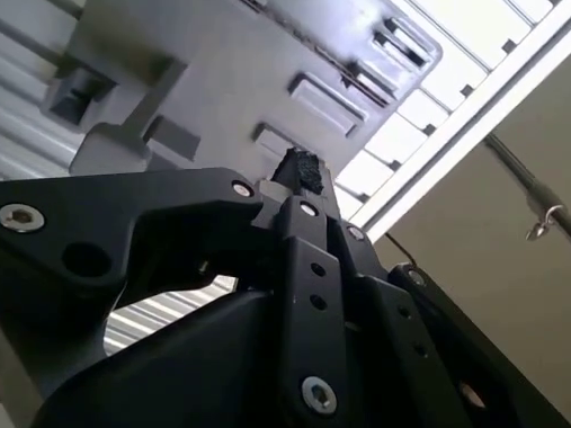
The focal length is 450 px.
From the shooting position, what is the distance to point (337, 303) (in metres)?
0.085

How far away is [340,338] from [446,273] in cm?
155.7

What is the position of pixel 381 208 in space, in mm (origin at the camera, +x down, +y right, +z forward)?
(-5, 84, 392)

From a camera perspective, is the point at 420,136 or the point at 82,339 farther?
the point at 420,136

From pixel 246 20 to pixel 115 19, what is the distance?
8.8 centimetres

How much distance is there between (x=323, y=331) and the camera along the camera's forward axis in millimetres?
77

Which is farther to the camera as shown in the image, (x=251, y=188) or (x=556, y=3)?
(x=556, y=3)

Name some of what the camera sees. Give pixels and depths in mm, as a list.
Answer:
- fixture plate (213, 61): 307 mm

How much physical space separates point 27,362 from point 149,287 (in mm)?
38

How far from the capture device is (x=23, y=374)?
0.061 m

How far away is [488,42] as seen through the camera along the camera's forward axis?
306 mm

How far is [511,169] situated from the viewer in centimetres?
56.5

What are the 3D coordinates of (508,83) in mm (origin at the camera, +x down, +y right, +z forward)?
(-97, 167, 326)

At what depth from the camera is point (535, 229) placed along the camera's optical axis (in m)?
0.509

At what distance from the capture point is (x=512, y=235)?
4.703 ft

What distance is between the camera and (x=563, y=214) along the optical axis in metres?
0.469

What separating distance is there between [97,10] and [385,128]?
221 millimetres

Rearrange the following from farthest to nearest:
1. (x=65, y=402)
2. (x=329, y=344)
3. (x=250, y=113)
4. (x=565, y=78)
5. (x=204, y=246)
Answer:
(x=565, y=78)
(x=250, y=113)
(x=204, y=246)
(x=329, y=344)
(x=65, y=402)
